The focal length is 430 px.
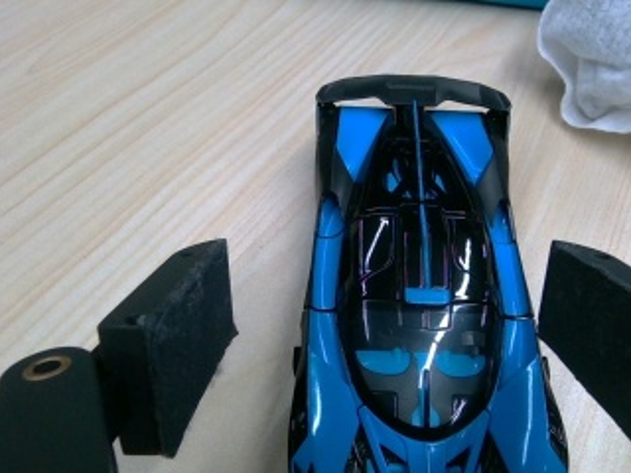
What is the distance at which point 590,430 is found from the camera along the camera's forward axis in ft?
0.39

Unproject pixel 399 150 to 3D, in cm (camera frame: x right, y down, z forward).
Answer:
(2.8, -2.8, 13.9)

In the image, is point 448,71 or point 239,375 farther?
point 448,71

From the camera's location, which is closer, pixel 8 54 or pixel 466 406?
pixel 466 406

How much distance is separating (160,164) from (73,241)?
44mm

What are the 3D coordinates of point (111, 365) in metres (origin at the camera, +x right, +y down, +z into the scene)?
(-0.031, 0.020, 0.067)

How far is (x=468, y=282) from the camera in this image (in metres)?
0.12

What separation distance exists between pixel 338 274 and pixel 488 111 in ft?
0.27

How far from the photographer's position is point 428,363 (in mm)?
108

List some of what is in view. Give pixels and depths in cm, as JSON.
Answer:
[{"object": "car", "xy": [419, 316], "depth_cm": 11.2}]

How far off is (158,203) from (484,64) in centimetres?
16.7

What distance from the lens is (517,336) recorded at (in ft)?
0.36

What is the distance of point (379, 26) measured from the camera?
0.23 metres

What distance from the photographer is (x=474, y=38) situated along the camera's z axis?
219mm

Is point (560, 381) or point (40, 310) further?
point (40, 310)

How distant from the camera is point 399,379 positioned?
0.11 metres

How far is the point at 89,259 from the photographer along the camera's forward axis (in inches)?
6.22

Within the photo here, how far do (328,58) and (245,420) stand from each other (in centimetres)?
17.0
